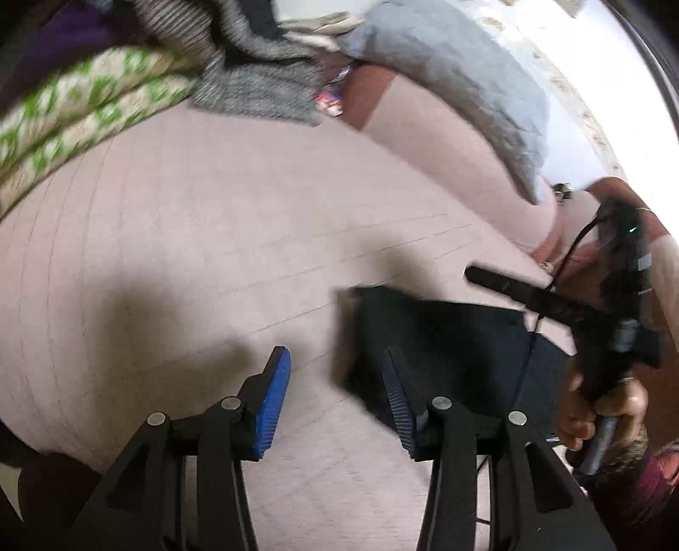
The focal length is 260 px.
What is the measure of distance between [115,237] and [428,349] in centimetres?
28.8

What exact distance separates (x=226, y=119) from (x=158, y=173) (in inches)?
7.10

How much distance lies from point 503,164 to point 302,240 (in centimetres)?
60.4

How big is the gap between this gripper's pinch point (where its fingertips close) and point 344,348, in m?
0.081

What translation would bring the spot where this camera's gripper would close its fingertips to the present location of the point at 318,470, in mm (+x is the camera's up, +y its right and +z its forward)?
(-87, -13, 11)

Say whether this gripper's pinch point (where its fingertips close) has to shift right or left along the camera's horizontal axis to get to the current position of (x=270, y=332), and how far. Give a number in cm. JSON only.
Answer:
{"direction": "left", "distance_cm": 4.8}

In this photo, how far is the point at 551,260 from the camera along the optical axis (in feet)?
2.218

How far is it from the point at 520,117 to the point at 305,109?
0.515 meters

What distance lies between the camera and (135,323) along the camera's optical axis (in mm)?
134

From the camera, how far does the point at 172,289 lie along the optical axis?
162 mm

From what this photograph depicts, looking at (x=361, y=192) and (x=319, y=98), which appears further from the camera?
(x=319, y=98)

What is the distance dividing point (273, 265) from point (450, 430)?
0.191 metres

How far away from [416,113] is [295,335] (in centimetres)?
57.8

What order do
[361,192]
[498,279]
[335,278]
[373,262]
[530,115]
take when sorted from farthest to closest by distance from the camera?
[530,115] → [361,192] → [373,262] → [335,278] → [498,279]

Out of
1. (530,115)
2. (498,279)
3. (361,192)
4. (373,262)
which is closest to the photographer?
(498,279)

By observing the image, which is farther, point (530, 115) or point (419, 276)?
point (530, 115)

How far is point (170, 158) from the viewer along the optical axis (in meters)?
0.228

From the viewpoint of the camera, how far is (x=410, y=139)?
53.8 centimetres

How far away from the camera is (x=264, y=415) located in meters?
0.073

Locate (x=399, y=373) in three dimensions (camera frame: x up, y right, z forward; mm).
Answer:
(-33, 23, 93)

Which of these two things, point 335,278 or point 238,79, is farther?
point 238,79

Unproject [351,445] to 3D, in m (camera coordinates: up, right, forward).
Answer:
(-0.115, 0.010, 0.164)

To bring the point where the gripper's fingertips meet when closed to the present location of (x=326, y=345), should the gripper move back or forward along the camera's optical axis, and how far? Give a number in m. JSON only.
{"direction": "forward", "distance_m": 0.073}

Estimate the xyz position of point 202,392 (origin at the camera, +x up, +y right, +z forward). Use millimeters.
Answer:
(-65, -83, 136)

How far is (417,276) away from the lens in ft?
1.029

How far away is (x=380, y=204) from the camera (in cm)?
36.8

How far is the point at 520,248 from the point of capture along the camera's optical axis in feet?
2.159
